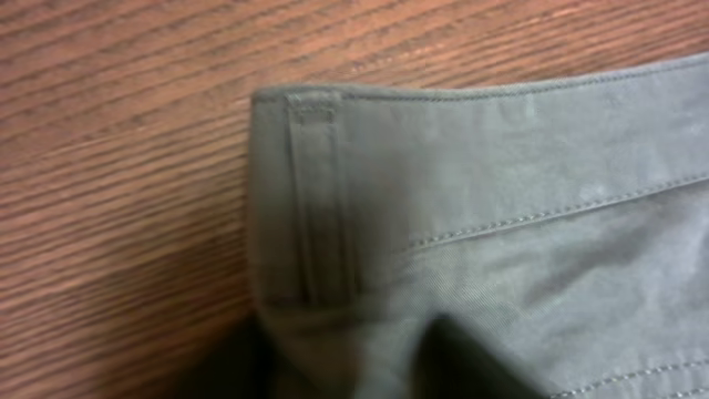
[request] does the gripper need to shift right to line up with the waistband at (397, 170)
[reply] yes
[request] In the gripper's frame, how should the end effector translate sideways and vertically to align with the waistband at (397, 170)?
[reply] right 0.5 in, up 1.3 in
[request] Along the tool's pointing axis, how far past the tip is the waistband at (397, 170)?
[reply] 1.2 in
